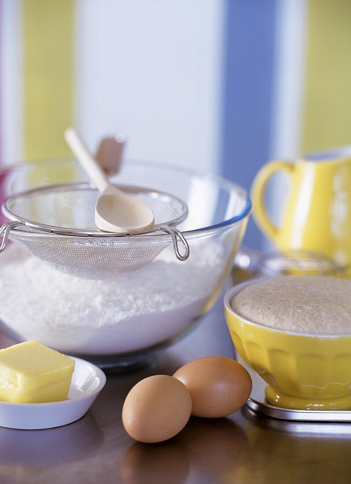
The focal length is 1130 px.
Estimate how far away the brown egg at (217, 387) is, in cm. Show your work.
Endpoints: (173, 377), (250, 377)
Physical size ≈ 5.4 cm
Apparent size = 250 − 173 = 77 px
Distance = focal length × physical size ÷ apparent size = 1130 × 5.4 ÷ 77 = 79.2 cm
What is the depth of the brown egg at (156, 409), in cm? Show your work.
Endpoints: (122, 409), (191, 409)
Physical size ≈ 4.6 cm
Apparent size = 191 − 122 = 69 px
Distance = focal length × physical size ÷ apparent size = 1130 × 4.6 ÷ 69 = 75.3 cm
